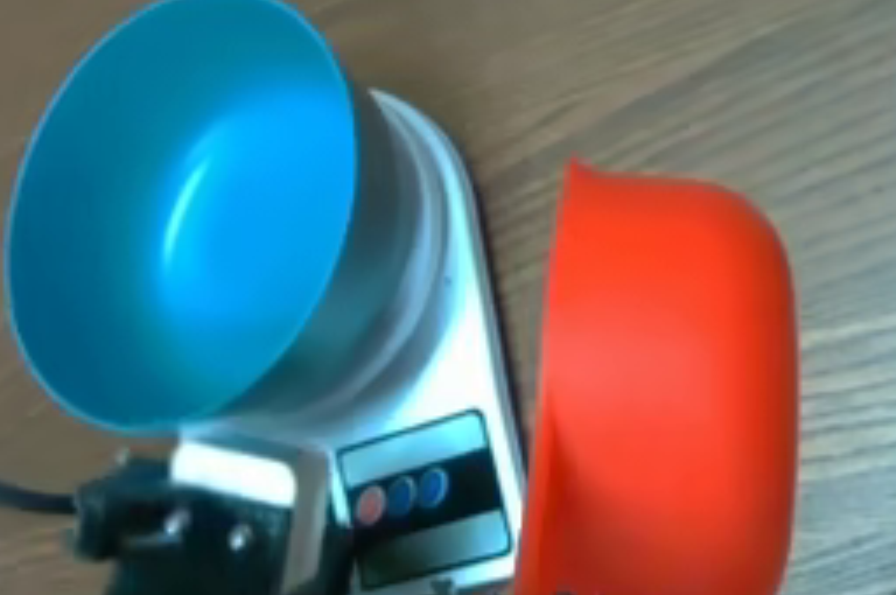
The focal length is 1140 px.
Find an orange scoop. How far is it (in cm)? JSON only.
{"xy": [659, 519], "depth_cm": 11.4}
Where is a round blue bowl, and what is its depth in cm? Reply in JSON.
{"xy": [208, 243], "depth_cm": 48.3}
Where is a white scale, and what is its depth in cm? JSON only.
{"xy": [404, 456], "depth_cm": 44.2}
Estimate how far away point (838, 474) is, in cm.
39.2
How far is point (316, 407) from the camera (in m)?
0.446
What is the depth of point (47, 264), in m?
0.453
